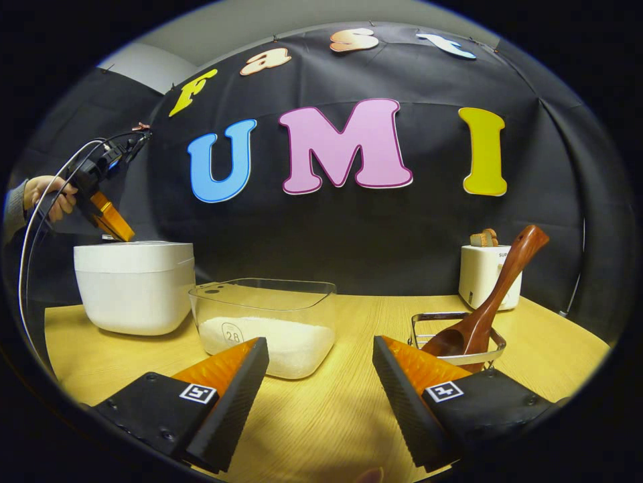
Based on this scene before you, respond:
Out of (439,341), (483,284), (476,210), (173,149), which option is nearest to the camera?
(439,341)

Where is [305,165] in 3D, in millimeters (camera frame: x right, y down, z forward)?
(-45, -245, 574)

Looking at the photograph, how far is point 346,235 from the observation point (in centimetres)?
60.2

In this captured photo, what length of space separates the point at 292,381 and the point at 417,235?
49.7cm

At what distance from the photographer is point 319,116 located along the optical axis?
53.4cm

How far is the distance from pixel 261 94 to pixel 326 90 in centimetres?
23.8

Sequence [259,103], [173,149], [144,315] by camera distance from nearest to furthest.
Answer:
[144,315]
[259,103]
[173,149]

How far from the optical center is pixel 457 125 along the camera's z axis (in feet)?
1.39

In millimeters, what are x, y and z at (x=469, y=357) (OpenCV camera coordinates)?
(115, 99, 112)

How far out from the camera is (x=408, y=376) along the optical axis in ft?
0.27

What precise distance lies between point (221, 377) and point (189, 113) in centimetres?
107.6

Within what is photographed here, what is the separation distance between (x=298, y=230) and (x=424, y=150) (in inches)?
17.59

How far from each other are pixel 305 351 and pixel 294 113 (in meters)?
0.68

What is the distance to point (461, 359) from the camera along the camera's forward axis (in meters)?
0.12

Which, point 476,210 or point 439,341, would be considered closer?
point 439,341

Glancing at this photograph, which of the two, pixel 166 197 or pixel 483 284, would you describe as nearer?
pixel 483 284

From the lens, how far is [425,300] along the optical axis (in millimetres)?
540

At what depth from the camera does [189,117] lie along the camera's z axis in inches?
25.95

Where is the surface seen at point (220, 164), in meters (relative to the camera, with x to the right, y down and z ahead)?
(-0.346, -0.305, 0.635)

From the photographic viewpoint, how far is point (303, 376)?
0.22m

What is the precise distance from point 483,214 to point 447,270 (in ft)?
0.70

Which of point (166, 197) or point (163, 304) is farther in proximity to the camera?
point (166, 197)

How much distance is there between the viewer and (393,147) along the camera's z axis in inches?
19.60
